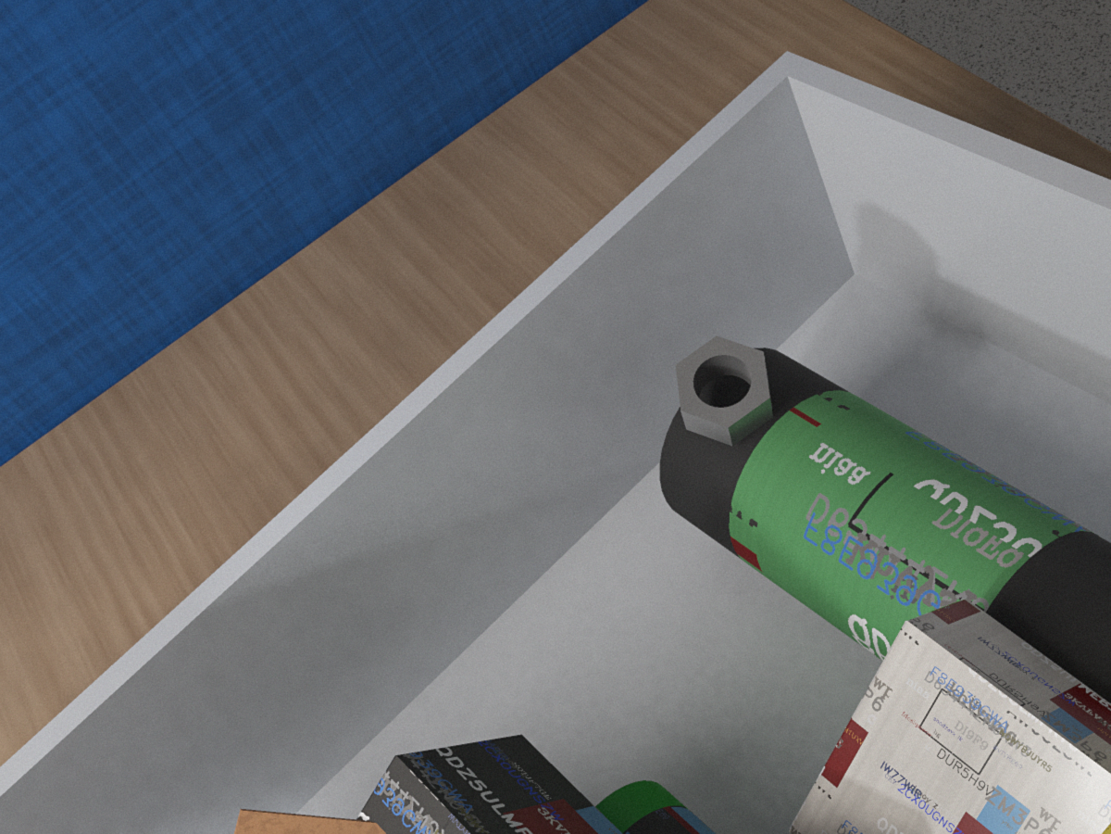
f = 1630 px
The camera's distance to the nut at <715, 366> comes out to 60 centimetres.
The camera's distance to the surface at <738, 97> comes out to 65 centimetres.
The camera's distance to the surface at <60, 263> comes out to 84 centimetres.
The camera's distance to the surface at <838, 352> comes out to 71 centimetres.
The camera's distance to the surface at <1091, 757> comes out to 45 centimetres.
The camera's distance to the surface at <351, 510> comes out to 61 centimetres.
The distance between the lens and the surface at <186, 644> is 58 centimetres.
